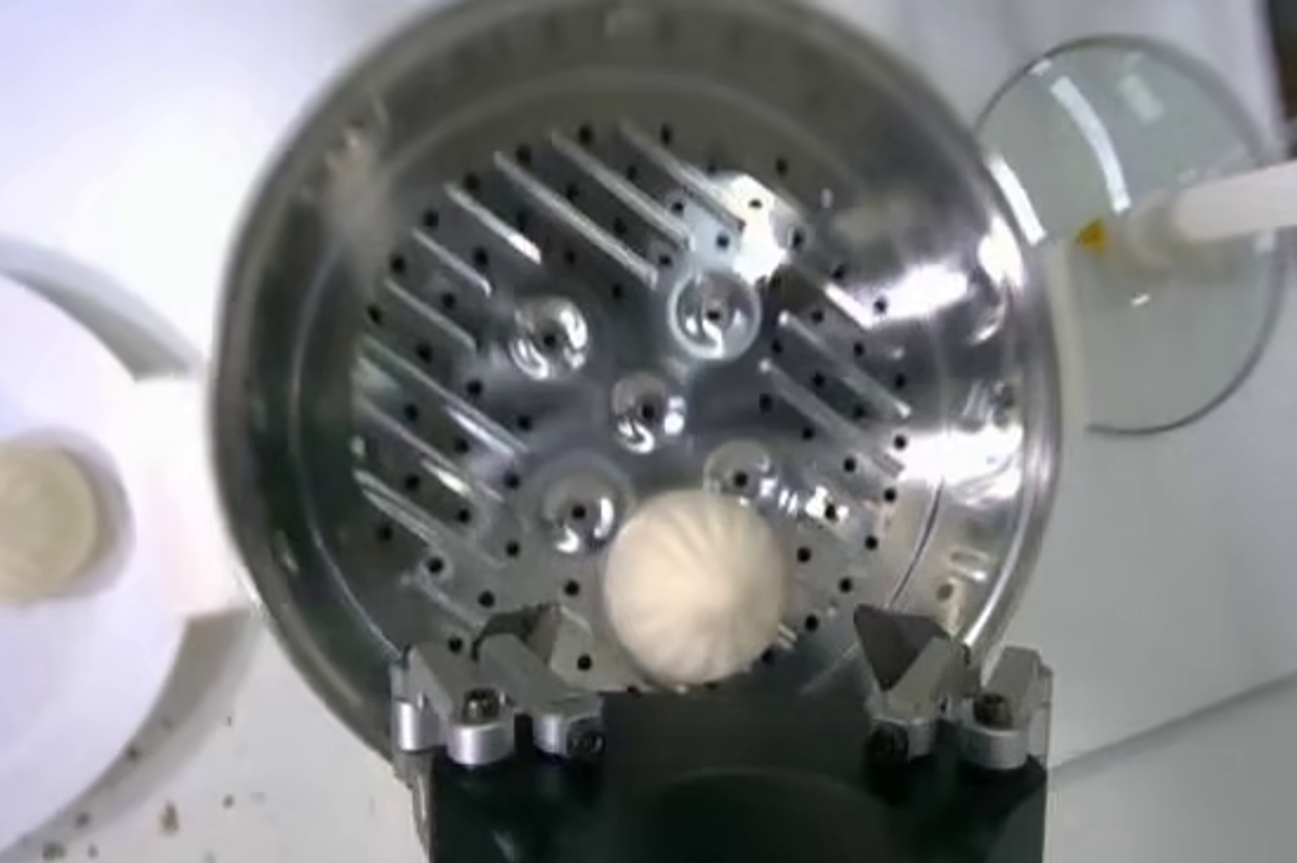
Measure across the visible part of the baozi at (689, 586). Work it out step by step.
Real size ≈ 7.9 cm
Endpoints: (601, 604), (788, 567)
Size in the image = √((788 - 601)² + (604 - 567)²) = 191 px
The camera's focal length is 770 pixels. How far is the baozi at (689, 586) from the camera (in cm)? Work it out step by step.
Depth = focal length · real size / size in the image = 770 · 7.9 / 191 = 31.8 cm
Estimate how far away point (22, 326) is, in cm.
38.7
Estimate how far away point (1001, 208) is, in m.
0.292
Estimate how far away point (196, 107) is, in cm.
43.0
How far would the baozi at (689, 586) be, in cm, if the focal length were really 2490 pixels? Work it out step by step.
Depth = focal length · real size / size in the image = 2490 · 7.9 / 191 = 103.0 cm
